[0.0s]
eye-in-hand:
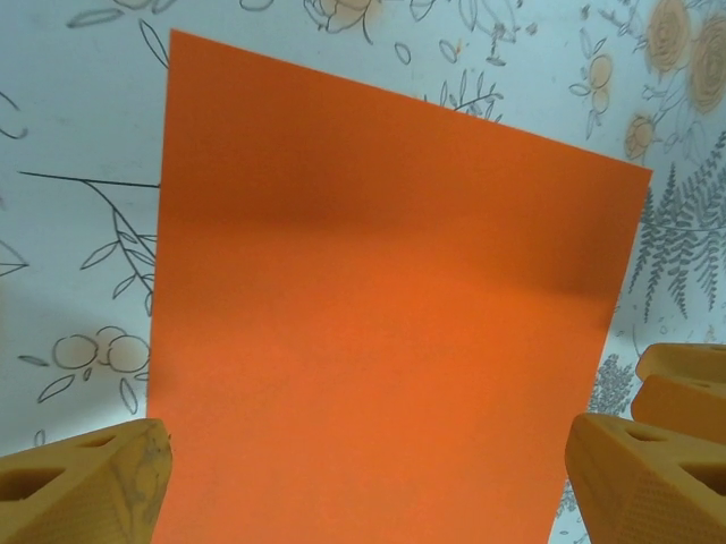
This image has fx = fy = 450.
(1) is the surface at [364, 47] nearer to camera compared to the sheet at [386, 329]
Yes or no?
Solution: yes
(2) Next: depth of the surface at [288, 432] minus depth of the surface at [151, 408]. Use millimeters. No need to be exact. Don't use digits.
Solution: twenty-two millimetres
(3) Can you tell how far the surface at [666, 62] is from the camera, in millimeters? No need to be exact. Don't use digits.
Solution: one hundred seventy-eight millimetres
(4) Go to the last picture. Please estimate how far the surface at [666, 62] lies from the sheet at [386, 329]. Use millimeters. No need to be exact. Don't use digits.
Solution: one hundred fifty-nine millimetres
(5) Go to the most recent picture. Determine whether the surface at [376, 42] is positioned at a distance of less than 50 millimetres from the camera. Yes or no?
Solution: no
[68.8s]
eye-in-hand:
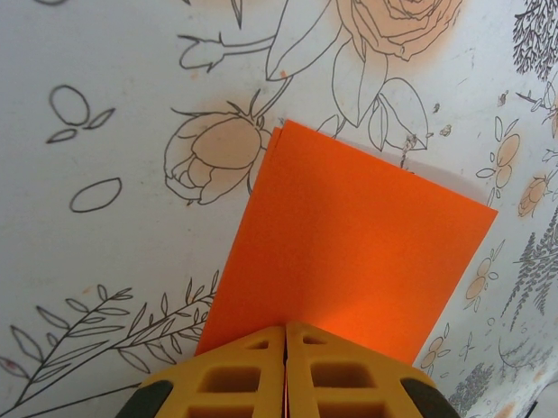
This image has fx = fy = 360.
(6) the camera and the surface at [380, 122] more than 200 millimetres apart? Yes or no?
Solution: no
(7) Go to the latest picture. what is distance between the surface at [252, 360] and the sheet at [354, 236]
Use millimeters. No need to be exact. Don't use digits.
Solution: thirty-nine millimetres
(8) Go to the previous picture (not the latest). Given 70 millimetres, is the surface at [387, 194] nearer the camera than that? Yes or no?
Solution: no
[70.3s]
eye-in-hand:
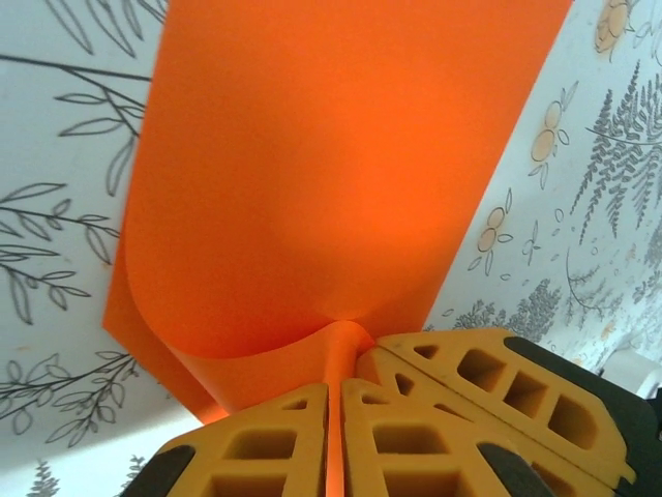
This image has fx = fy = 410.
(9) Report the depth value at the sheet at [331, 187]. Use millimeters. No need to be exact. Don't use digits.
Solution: ninety-two millimetres
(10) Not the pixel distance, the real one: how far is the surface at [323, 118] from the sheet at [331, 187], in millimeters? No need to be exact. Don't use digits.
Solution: sixteen millimetres
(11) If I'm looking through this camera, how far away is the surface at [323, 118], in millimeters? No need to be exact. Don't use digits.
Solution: eighty-four millimetres
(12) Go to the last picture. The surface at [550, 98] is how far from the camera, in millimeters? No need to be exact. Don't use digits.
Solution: one hundred twenty-nine millimetres
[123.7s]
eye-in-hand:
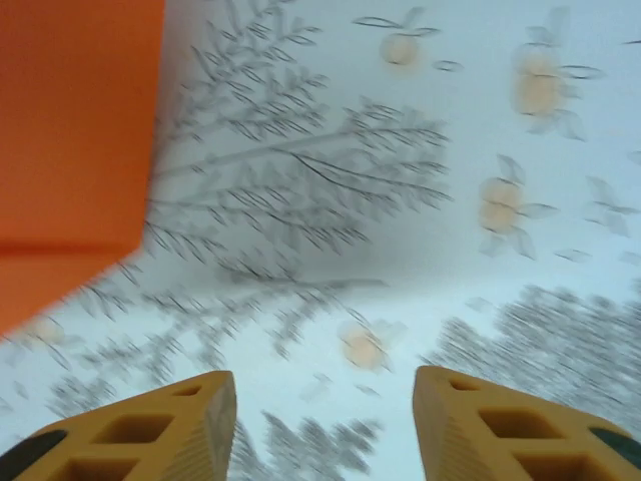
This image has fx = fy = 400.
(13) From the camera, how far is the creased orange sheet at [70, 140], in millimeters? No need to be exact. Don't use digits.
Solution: ninety-four millimetres
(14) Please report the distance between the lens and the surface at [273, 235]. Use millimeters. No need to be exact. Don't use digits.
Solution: one hundred twenty-three millimetres
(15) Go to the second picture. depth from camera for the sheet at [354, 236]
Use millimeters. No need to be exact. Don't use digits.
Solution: ninety-one millimetres
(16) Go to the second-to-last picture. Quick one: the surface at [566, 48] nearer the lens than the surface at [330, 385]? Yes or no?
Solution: no
